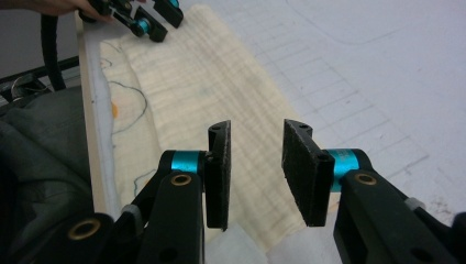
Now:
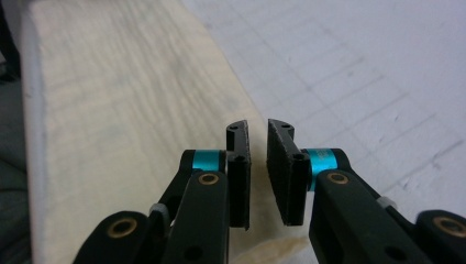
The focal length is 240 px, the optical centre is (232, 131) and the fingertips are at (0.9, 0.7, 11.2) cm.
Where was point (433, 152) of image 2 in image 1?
[407, 162]
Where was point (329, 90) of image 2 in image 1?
[331, 113]
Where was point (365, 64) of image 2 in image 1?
[359, 95]
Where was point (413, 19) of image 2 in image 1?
[398, 63]
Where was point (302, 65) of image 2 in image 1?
[311, 93]
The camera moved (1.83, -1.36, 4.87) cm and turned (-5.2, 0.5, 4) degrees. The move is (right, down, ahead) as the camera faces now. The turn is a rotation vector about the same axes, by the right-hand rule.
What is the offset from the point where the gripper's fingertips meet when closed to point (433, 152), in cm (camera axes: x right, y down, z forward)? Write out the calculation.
In image 1: (407, 162)
Lens distortion: small
With the camera's turn undone = (407, 162) rotated by (5.2, -0.5, -4) degrees = (404, 128)
Parallax in x = 404 - 433 = -29 px
Pixels from centre = 404 - 232 = 172 px
Depth = (focal length · move right - pixels from centre · move ahead) / parallax = (240 · 1.83 - 172 · 4.87) / (-29) = (439.2 - 837.64) / (-29) = -398.44 / (-29) = 13.7 cm
Right of the camera = (x - centre x) · depth / focal length = (433 - 232) · 13.7 / 240 = 11.5 cm
Down from the camera = (y - centre y) · depth / focal length = (152 - 131) · 13.7 / 240 = 1.2 cm
Offset = (right, down, depth) - fingertips = (11.5, 1.2, 13.7) - (0.9, 0.7, 11.2) = (10.6, 0.5, 2.5) cm
Between the fingers? no
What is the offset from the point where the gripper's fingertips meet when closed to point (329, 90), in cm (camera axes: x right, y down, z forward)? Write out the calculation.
In image 1: (331, 113)
Lens distortion: small
With the camera's turn undone = (331, 113) rotated by (5.2, -0.5, -4) degrees = (327, 84)
Parallax in y = 84 - 90 = -6 px, too small to triangulate
Depth by eye ≈ 16.1 cm
Right of the camera = (x - centre x) · depth / focal length = (329 - 232) · 16.1 / 240 = 6.5 cm
Down from the camera = (y - centre y) · depth / focal length = (90 - 131) · 16.1 / 240 = -2.8 cm
Offset = (right, down, depth) - fingertips = (6.5, -2.8, 16.1) - (0.9, 0.7, 11.2) = (5.6, -3.5, 4.9) cm
Between the fingers? no
